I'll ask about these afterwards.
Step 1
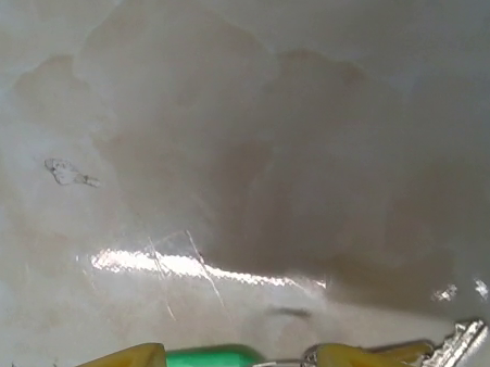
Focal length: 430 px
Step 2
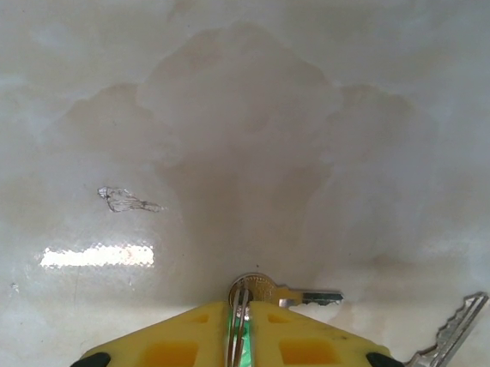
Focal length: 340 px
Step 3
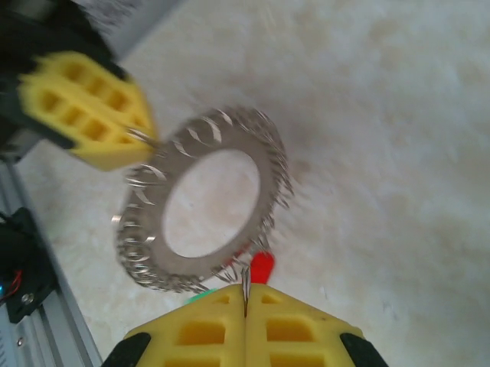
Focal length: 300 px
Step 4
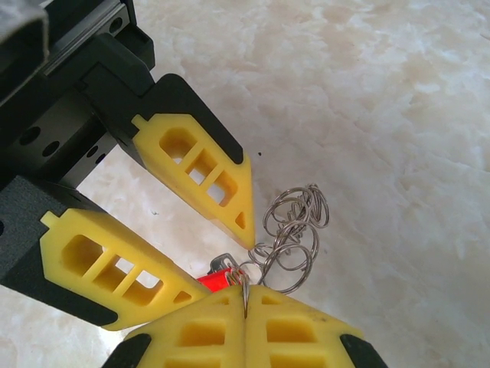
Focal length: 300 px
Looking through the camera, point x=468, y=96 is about 31 centimetres away.
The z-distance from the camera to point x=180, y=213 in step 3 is 36 centimetres.
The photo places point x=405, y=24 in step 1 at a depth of 9 centimetres.
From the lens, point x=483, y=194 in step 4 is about 26 centimetres away.
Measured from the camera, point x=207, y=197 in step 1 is 11 centimetres away.
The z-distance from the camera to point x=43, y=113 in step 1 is 11 centimetres.
